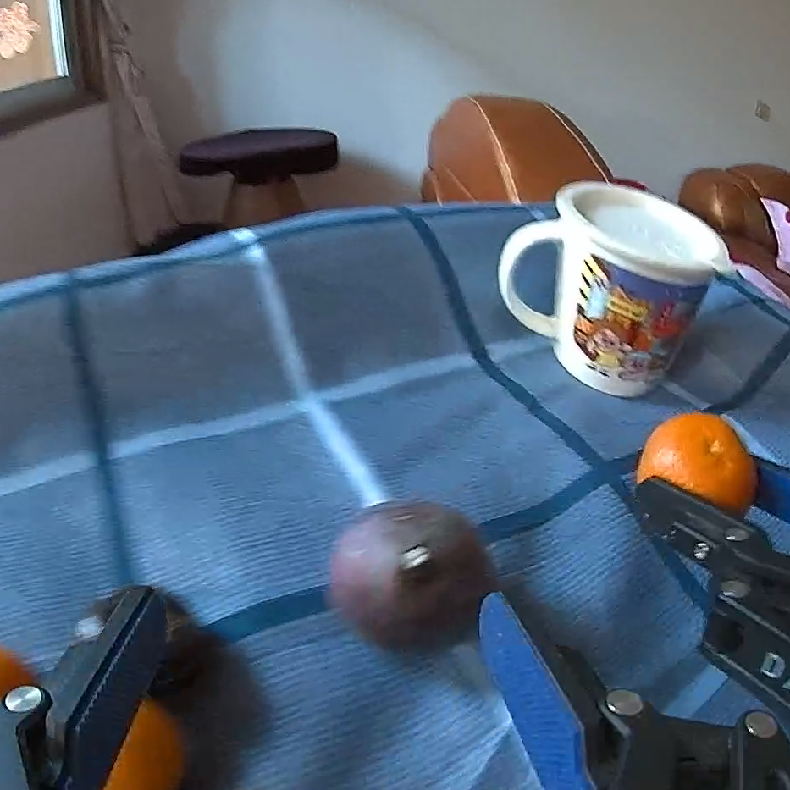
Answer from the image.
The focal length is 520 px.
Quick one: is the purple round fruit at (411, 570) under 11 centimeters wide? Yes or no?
yes
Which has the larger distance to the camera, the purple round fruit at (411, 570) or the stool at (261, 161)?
The stool is more distant.
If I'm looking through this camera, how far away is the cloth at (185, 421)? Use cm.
Its depth is about 24.4 centimeters.
